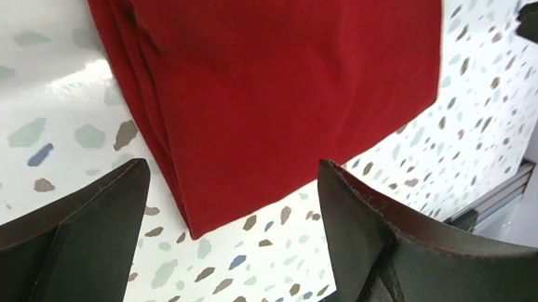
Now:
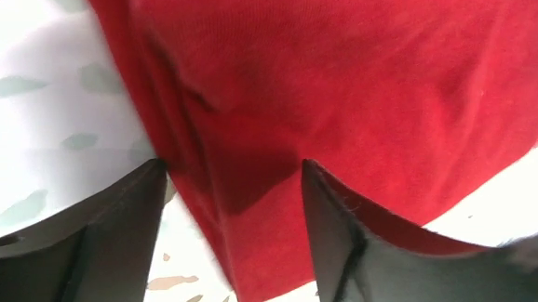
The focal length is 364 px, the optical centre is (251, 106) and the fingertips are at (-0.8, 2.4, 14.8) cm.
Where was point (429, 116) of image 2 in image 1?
[316, 71]
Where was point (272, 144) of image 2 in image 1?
[203, 86]
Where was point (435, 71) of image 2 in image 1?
[309, 35]
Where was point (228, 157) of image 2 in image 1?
[173, 93]
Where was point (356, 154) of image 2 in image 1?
[268, 98]
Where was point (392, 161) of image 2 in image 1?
[296, 107]
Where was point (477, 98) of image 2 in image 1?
[349, 60]
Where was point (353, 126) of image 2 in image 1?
[260, 74]
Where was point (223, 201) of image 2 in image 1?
[172, 134]
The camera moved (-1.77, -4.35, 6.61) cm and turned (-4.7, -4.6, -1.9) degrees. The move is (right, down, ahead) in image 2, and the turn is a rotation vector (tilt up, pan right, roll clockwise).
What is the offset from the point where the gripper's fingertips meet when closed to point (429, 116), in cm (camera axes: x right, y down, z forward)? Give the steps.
Same point in image 1: (316, 71)
Lens distortion: small
With the camera's turn undone = (316, 71) rotated by (4.7, 4.6, 1.9) degrees = (349, 42)
Disparity in x = 349 - 429 = -80 px
Pixels from centre = 349 - 251 = 98 px
Depth = (focal length · move right - pixels from centre · move ahead) / disparity = (364 · (-1.77) - 98 · 6.61) / (-80) = (-644.28 - 647.78) / (-80) = -1292.06 / (-80) = 16.2 cm
Right of the camera = (x - centre x) · depth / focal length = (429 - 251) · 16.2 / 364 = 7.9 cm
Down from the camera = (y - centre y) · depth / focal length = (116 - 106) · 16.2 / 364 = 0.4 cm
Offset = (right, down, depth) - fingertips = (7.9, 0.4, 16.2) - (-0.8, 2.4, 14.8) = (8.7, -2.0, 1.4) cm
If I closed now, would that point be between the fingertips? no
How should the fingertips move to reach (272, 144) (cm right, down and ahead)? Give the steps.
Same point in image 1: (203, 86)
Lens distortion: small
With the camera's turn undone = (203, 86) rotated by (4.7, 4.6, 1.9) degrees = (233, 55)
Disparity in y = 55 - 144 = -89 px
Pixels from centre = 55 - 106 = -51 px
Depth = (focal length · move down - pixels from centre · move ahead) / disparity = (364 · (-4.35) - (-51) · 6.61) / (-89) = (-1583.4 - (-337.11)) / (-89) = -1246.29 / (-89) = 14.0 cm
Right of the camera = (x - centre x) · depth / focal length = (272 - 251) · 14.0 / 364 = 0.8 cm
Down from the camera = (y - centre y) · depth / focal length = (144 - 106) · 14.0 / 364 = 1.5 cm
Offset = (right, down, depth) - fingertips = (0.8, 1.5, 14.0) - (-0.8, 2.4, 14.8) = (1.6, -0.9, -0.8) cm
If I closed now, would that point be between the fingertips? maybe
